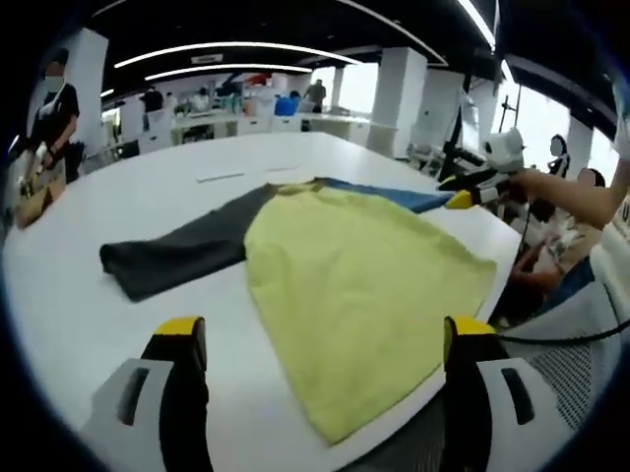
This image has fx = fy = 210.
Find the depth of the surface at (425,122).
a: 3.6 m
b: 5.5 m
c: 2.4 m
a
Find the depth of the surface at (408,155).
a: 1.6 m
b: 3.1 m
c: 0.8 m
b
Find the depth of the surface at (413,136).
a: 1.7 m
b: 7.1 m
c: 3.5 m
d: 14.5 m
c
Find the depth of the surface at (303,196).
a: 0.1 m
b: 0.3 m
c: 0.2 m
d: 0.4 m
d
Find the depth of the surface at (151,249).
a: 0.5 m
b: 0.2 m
b
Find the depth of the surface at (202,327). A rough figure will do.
0.1 m
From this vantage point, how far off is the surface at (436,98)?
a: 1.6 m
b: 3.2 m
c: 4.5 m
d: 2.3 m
b
